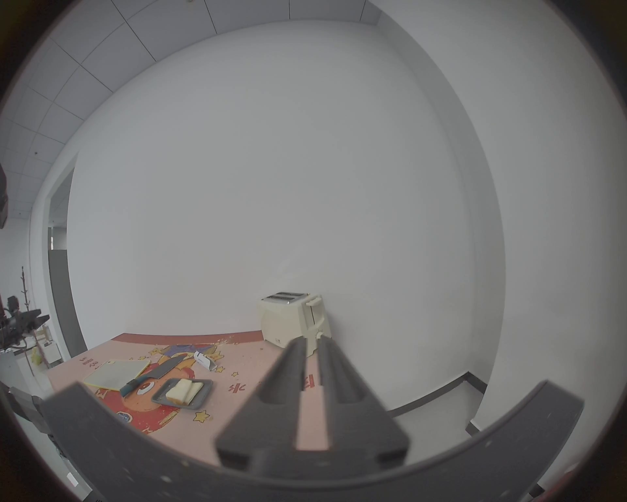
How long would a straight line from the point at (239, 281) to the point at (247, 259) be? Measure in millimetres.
About 77 millimetres, straight-line.

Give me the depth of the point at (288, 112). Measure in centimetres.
Close to 55.2 centimetres.

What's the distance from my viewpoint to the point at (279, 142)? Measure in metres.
Approximately 0.548 metres.

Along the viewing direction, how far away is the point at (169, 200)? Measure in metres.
Around 0.537 metres.

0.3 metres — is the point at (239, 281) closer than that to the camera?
no

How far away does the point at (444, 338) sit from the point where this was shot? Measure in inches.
Estimated at 23.0 inches.

